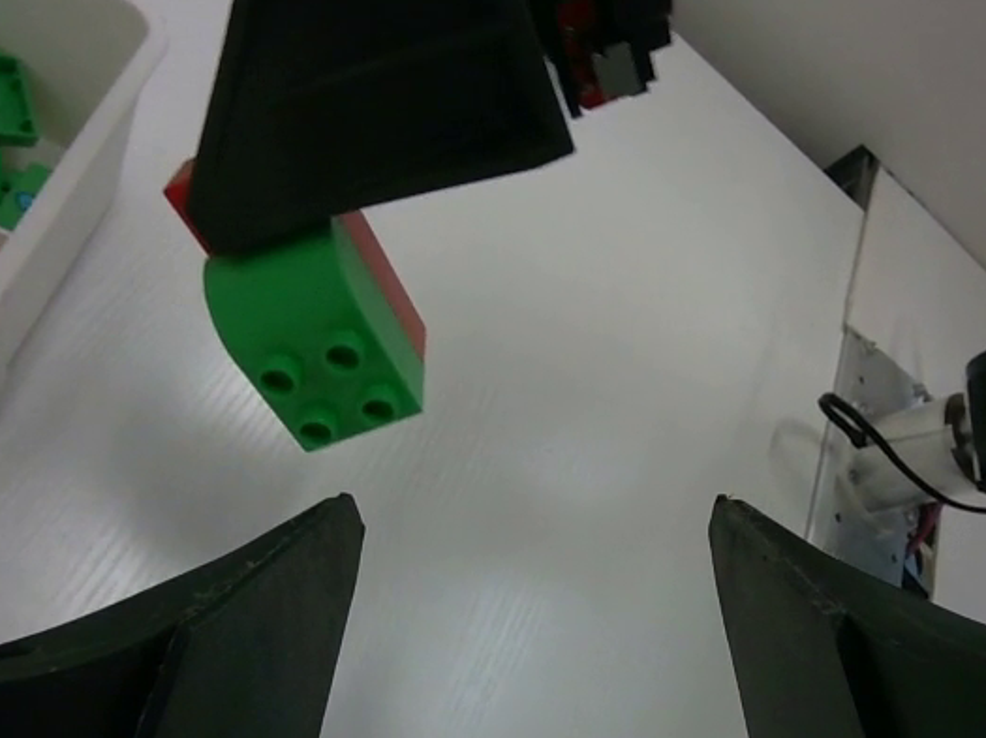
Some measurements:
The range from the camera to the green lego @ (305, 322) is 15.5 cm.
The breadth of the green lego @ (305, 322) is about 3.4 cm.
